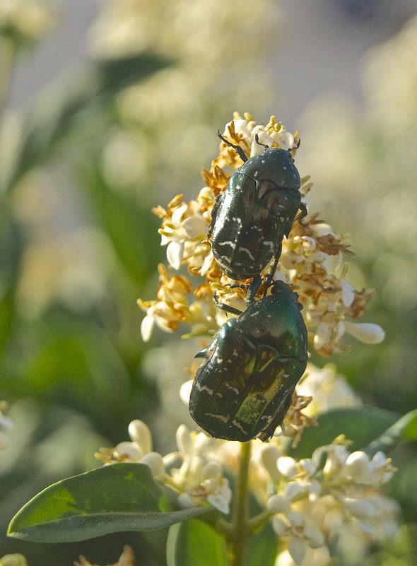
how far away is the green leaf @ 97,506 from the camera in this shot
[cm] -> 16.7 cm
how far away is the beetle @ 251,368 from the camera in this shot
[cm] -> 16.6 cm
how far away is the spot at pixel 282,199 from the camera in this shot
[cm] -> 17.4 cm
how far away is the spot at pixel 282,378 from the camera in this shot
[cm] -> 16.7 cm
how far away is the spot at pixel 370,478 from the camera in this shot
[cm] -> 18.2 cm
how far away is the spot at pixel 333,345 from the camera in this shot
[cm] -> 18.1 cm
